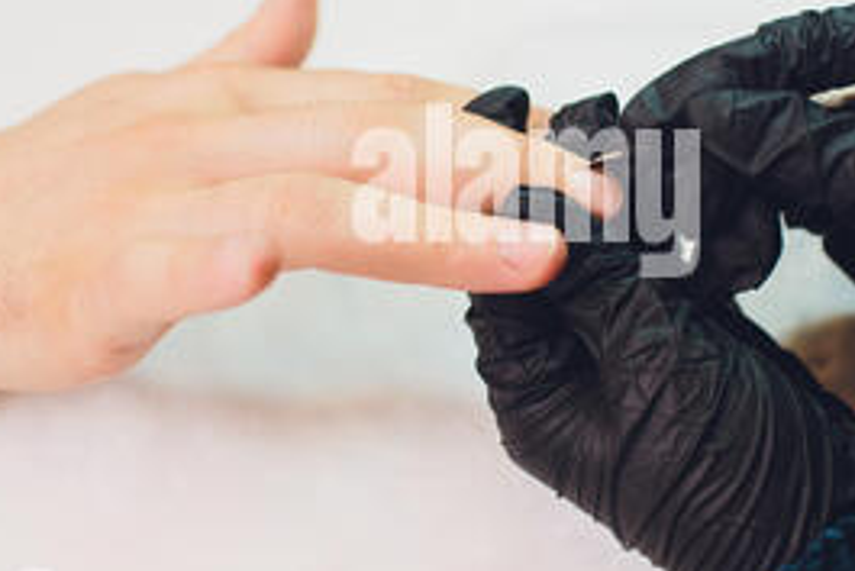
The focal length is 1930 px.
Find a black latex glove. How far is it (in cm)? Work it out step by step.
Position in the image: (669, 408)
Endpoints: (475, 111), (804, 543)
Size in pixels = sqrt((804 - 475)**2 + (543 - 111)**2) = 543 px
True size ~ 14.1 cm
Distance from the camera = focal length * true size / size in pixels = 1930 * 14.1 / 543 = 50.1 cm
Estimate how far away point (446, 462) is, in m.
0.56
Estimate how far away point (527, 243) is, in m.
0.48
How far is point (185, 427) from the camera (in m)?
0.57
